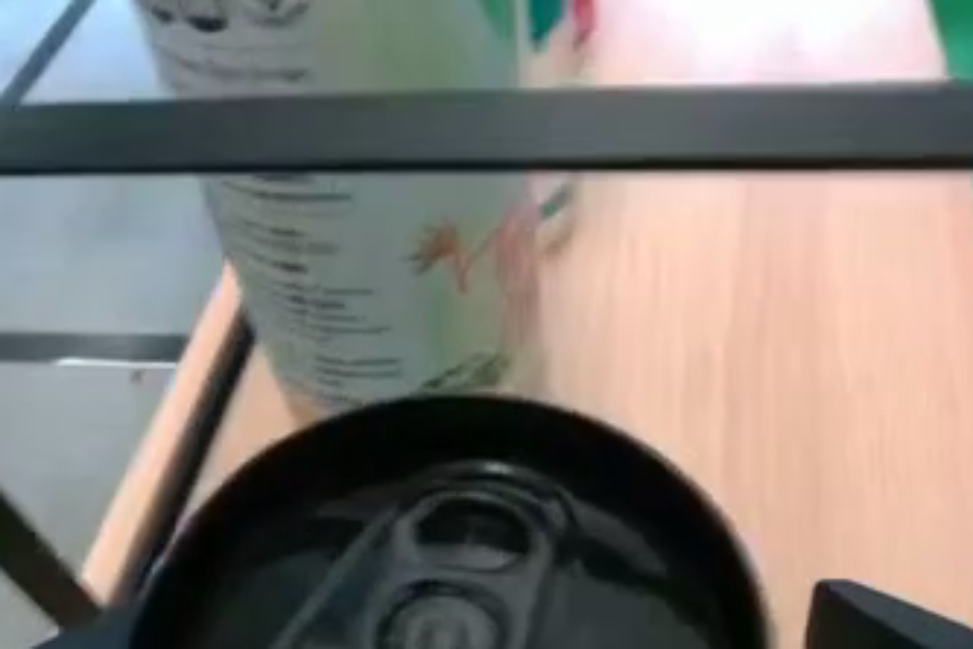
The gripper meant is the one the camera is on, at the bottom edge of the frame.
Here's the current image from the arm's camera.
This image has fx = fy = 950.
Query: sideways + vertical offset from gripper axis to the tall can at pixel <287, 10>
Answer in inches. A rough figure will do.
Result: Left: 1 in, up: 3 in
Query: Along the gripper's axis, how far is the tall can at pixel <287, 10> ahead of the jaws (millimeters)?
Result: 33 mm
